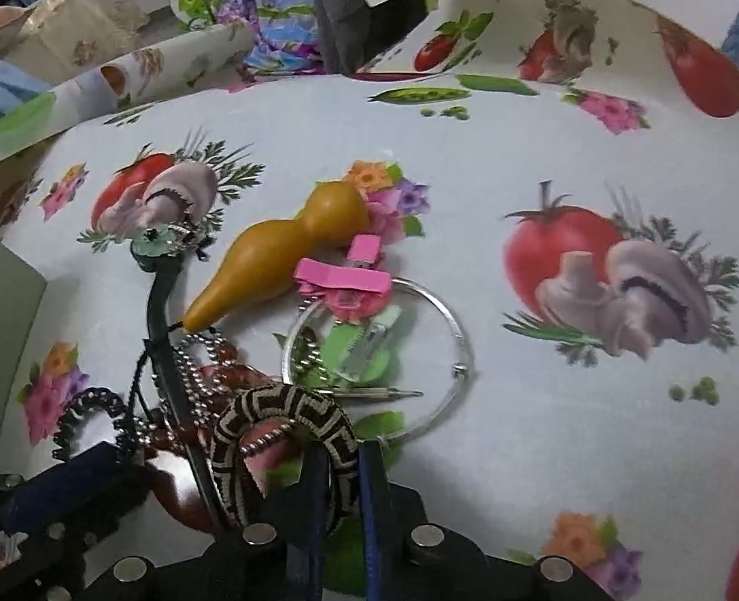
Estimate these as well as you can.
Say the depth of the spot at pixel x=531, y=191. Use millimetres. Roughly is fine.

roughly 183 mm

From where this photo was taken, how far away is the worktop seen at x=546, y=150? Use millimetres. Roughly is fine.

roughly 193 mm

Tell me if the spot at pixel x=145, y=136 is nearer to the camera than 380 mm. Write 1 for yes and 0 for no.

1

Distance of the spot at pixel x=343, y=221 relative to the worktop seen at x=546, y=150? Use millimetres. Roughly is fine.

roughly 116 mm

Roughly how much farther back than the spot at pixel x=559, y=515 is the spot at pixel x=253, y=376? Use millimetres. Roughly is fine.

roughly 37 mm

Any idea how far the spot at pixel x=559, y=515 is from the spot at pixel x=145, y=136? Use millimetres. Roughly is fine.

roughly 325 mm

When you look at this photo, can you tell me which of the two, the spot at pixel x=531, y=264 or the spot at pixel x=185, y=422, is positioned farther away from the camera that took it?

the spot at pixel x=531, y=264

